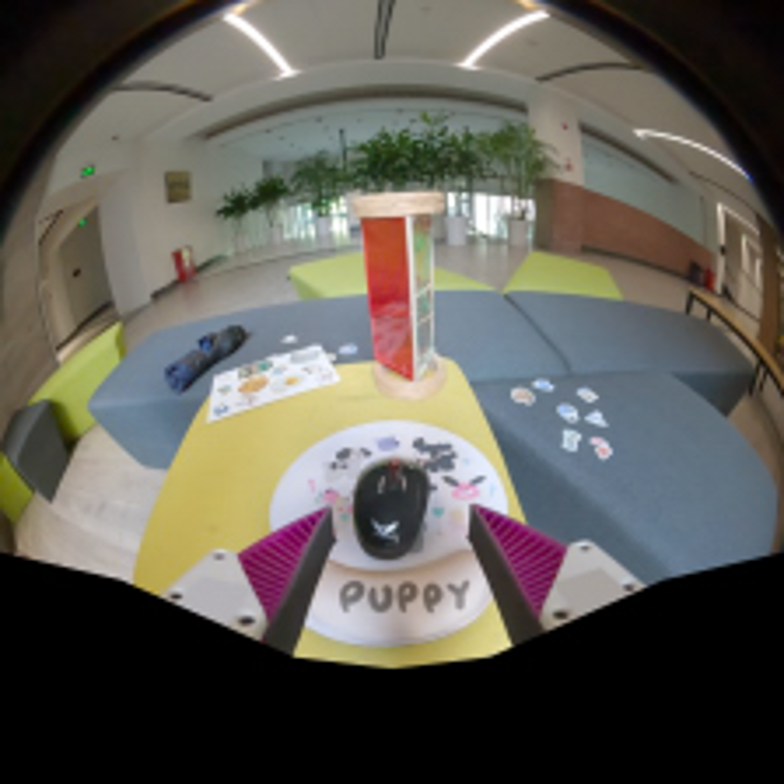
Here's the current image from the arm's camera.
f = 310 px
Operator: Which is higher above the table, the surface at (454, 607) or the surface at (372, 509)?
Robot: It's the surface at (372, 509).
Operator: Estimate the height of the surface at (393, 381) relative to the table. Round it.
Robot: It's 0.02 m up.
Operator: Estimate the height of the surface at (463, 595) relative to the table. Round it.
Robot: It's 0.02 m up.
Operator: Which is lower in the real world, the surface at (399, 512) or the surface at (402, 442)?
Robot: It's the surface at (402, 442).
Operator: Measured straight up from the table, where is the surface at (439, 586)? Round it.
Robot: Its height is 0.02 m.
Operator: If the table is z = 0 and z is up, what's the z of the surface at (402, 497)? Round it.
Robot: It's 0.04 m up.
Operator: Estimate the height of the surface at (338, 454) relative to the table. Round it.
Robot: It's 0.00 m up.
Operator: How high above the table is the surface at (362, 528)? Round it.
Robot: It's 0.03 m up.
